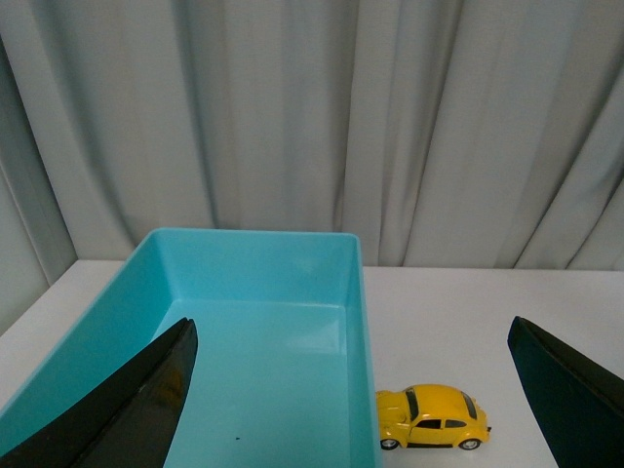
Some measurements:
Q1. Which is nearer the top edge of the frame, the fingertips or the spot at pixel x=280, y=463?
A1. the fingertips

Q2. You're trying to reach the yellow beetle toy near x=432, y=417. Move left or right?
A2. right

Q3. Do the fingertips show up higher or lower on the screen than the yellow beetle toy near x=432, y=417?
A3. higher

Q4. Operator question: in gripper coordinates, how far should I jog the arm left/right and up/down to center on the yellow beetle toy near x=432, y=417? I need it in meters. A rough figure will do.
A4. right: 0.09, then down: 0.22

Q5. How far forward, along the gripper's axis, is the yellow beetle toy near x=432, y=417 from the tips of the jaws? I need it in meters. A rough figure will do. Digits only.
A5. 0.13

